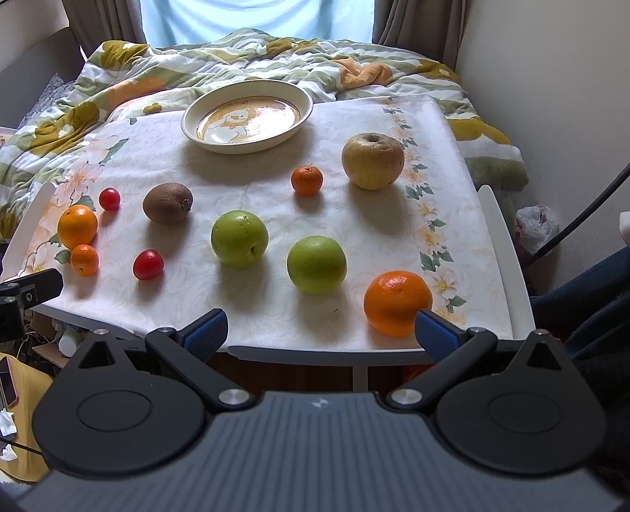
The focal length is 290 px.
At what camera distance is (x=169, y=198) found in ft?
0.91

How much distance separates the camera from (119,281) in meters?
0.26

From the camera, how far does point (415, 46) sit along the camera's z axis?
3.889 feet

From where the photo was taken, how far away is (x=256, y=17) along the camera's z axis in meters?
1.19

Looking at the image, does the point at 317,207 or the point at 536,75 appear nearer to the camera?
the point at 317,207

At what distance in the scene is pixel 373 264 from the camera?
0.28 meters

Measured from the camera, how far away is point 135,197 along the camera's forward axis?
326mm

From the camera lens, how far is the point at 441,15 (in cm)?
100.8

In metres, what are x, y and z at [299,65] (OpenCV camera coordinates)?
(-0.069, -0.644, 0.930)

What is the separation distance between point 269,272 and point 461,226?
215mm

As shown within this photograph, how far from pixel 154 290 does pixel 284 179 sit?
0.633 feet

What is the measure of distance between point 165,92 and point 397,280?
36.10 inches

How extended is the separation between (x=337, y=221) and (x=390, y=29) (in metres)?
1.34

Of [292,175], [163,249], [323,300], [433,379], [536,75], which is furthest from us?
[536,75]

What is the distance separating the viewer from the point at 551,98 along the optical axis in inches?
22.31

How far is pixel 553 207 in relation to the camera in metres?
0.63

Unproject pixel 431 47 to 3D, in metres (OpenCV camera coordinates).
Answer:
(0.570, -0.986, 1.167)

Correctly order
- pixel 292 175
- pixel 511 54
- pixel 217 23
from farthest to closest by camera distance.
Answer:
pixel 217 23 > pixel 511 54 > pixel 292 175

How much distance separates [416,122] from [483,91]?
84.4 cm

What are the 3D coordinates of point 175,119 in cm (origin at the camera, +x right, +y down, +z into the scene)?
(-24.8, -21.2, 43.1)

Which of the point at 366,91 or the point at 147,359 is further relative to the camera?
the point at 366,91

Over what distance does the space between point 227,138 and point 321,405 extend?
0.39 metres
